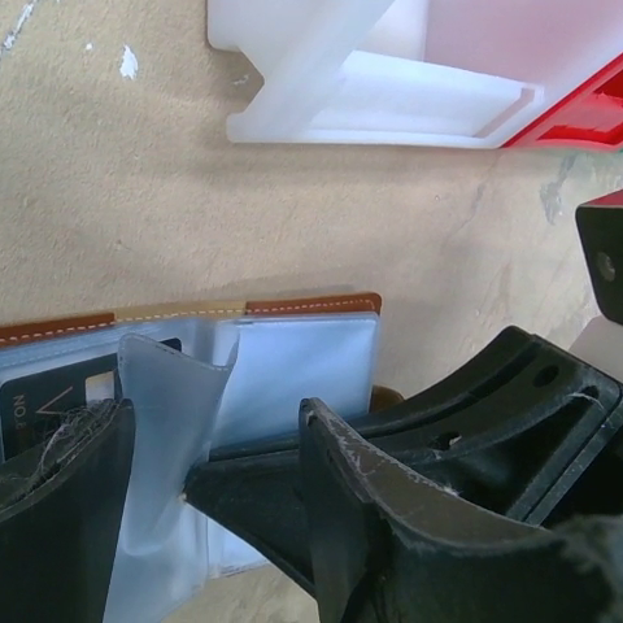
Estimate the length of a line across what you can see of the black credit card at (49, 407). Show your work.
Real size ≈ 3.1 cm
Opposite edges: (0, 421), (115, 391)
Size in the image = sqrt((115 - 0)^2 + (421 - 391)^2) = 119 px
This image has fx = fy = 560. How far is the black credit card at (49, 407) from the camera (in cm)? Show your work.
Depth = focal length * real size / size in the image = 560 * 3.1 / 119 = 14.6 cm
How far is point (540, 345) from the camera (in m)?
0.17
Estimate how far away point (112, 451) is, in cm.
12.2
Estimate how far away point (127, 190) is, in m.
0.15
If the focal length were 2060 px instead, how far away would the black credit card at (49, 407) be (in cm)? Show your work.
Depth = focal length * real size / size in the image = 2060 * 3.1 / 119 = 53.7 cm
